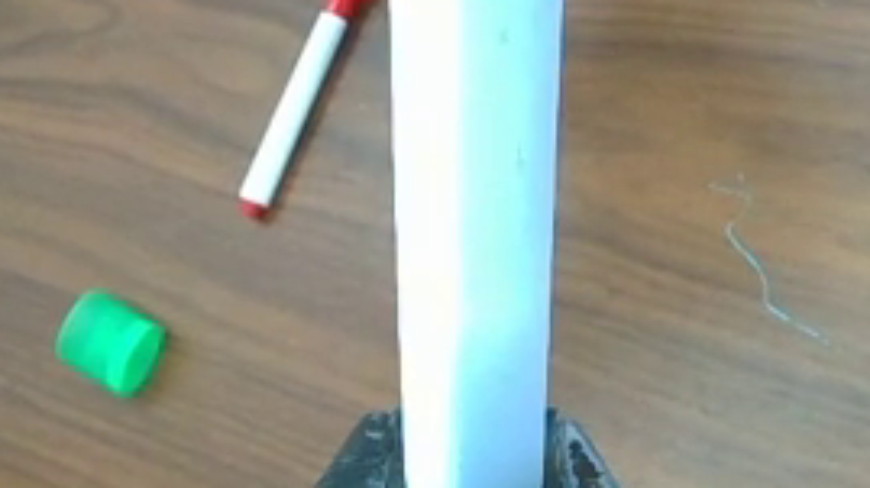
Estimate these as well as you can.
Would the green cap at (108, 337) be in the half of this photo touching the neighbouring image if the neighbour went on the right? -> No
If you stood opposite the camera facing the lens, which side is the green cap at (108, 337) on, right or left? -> Right
